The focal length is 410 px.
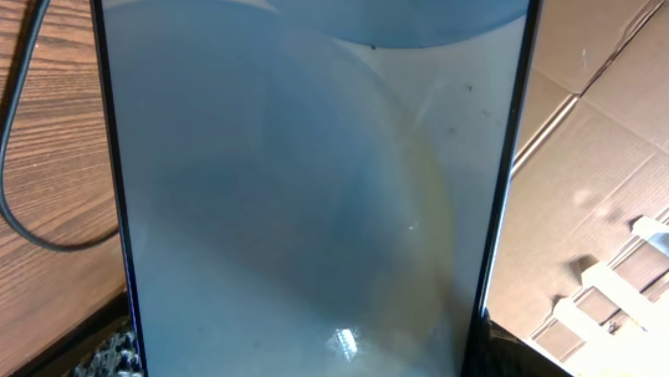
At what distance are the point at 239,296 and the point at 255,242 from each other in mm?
12

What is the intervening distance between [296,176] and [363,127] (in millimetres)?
14

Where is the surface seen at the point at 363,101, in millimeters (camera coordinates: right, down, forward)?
(5, -14, 68)

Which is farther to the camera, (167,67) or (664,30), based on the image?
(664,30)

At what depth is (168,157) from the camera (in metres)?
0.07

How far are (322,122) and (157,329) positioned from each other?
5.2 cm

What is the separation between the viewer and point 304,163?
7.1cm

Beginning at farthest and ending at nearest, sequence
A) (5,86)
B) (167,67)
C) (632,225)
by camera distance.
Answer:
(632,225) → (5,86) → (167,67)

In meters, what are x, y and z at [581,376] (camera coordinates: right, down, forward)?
(0.610, 0.466, 1.023)

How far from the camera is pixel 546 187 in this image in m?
0.92

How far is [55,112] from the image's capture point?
0.693 feet

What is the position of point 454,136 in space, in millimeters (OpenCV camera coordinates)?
(20, -9, 70)

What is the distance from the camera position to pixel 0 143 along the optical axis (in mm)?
188

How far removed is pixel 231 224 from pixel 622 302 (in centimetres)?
113.5

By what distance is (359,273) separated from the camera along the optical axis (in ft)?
0.25

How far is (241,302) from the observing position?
7.7cm

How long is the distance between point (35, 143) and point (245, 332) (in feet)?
0.67

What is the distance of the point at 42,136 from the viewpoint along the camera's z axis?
21.2 cm

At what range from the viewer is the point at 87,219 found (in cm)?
30.8

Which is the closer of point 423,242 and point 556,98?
point 423,242

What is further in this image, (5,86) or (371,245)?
(5,86)

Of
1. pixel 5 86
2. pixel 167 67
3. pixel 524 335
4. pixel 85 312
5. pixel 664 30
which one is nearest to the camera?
pixel 167 67
